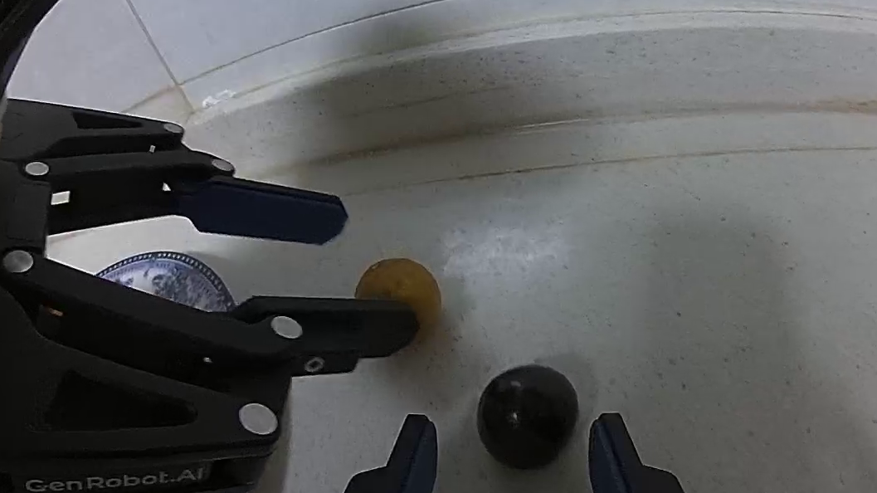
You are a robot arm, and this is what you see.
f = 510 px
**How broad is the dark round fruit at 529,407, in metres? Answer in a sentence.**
A grasp on the dark round fruit at 529,407 requires a jaw opening of about 0.025 metres.

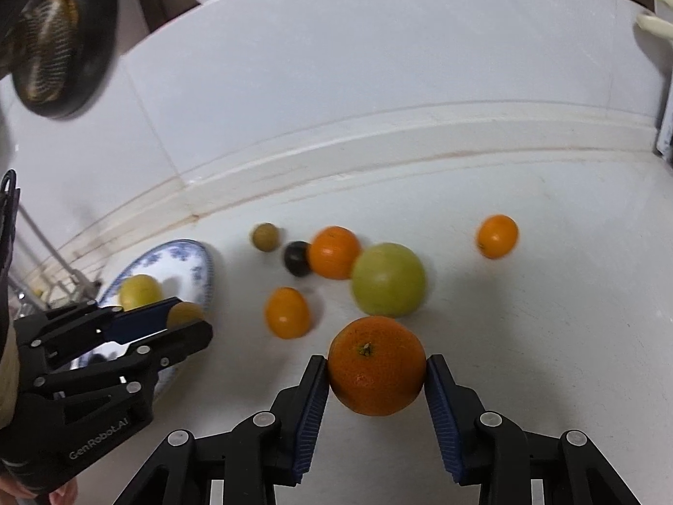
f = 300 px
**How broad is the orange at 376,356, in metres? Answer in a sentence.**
A grasp on the orange at 376,356 requires a jaw opening of about 0.037 metres.

